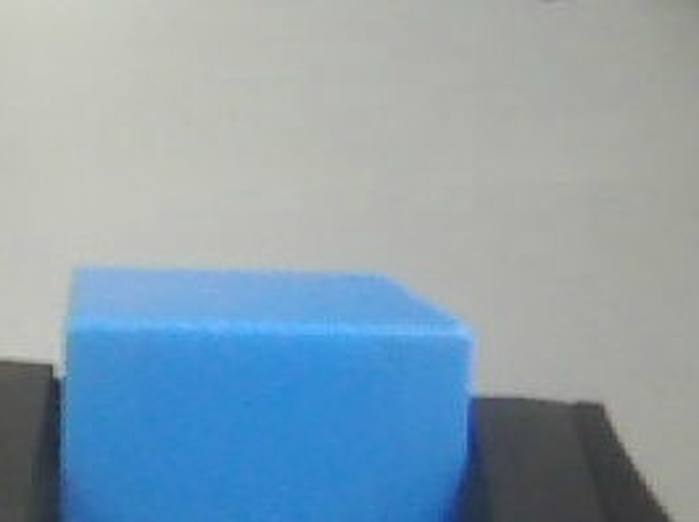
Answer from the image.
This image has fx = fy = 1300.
<question>Is the blue block at (254, 507) out past 30 cm from the camera? Reply YES or NO.</question>
<answer>NO</answer>
<question>Is the surface at (64, 27) out past 110 cm from the camera? Reply YES or NO.</question>
<answer>YES</answer>
<question>Is the surface at (77, 225) out past 200 cm from the camera? Reply YES or NO.</question>
<answer>NO</answer>
<question>Is the surface at (146, 235) out past 200 cm from the camera? Reply YES or NO.</question>
<answer>NO</answer>
<question>Is the surface at (647, 351) out past 50 cm from the camera? Reply YES or NO.</question>
<answer>YES</answer>
<question>Is the surface at (415, 206) out past 200 cm from the camera? Reply YES or NO.</question>
<answer>NO</answer>
<question>What distance is the surface at (288, 11) from the camera at? (Unit: cm)</question>
<answer>The surface at (288, 11) appears at a camera distance of 158 cm.</answer>
<question>Is the surface at (69, 119) nearer than 200 cm to the camera or not? Reply YES or NO.</question>
<answer>YES</answer>
